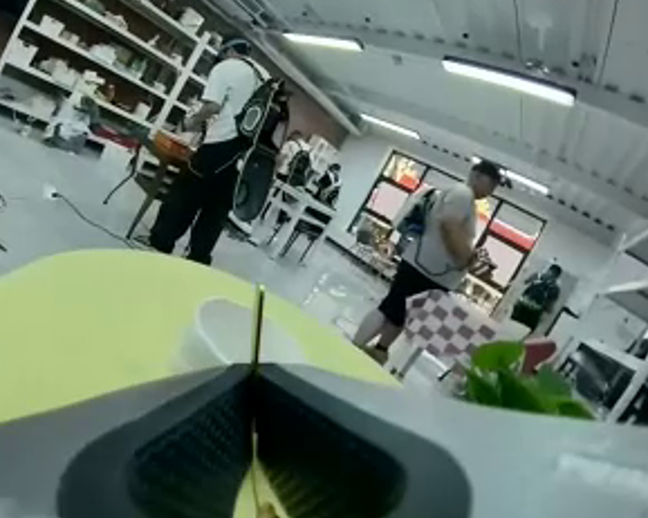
The camera depth at the surface at (519,330) is 1.96m.
The depth of the surface at (389,99) is 4.71m.
Of the surface at (149,368) and the surface at (384,84), the one sitting further away is the surface at (384,84).
The distance from the surface at (436,117) to the surface at (534,30) is 2.37m.
